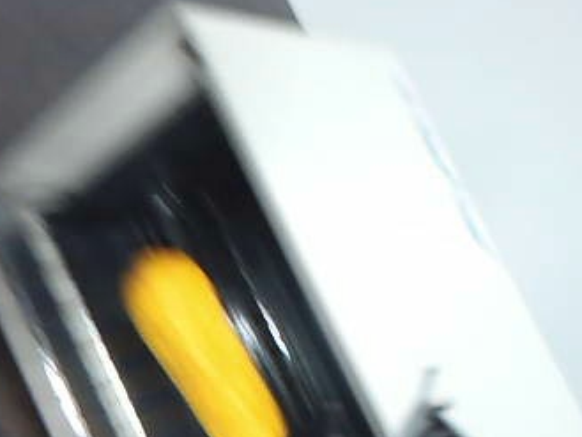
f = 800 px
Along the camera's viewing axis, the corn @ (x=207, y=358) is 0.408 m out.
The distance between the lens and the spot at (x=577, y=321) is 0.779 m.
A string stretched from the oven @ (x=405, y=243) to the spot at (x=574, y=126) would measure 0.402 m.
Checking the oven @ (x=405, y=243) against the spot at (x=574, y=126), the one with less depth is the oven @ (x=405, y=243).
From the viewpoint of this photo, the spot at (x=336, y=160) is 0.414 m away.
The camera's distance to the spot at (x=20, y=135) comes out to 0.541 m.
